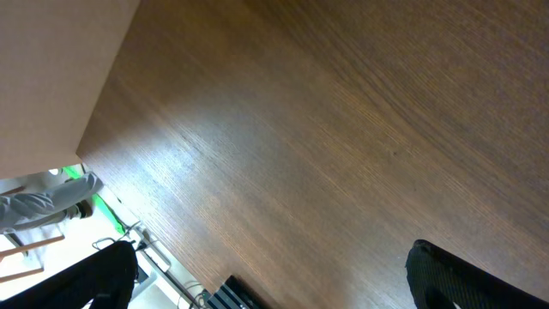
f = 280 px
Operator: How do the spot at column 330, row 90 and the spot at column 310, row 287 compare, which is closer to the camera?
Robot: spot at column 330, row 90
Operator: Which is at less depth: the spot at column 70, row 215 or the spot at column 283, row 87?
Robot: spot at column 283, row 87
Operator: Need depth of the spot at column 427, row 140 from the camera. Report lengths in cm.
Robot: 30.1
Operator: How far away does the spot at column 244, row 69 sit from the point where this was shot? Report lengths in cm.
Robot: 36.1
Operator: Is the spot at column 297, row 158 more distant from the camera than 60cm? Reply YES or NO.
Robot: NO.
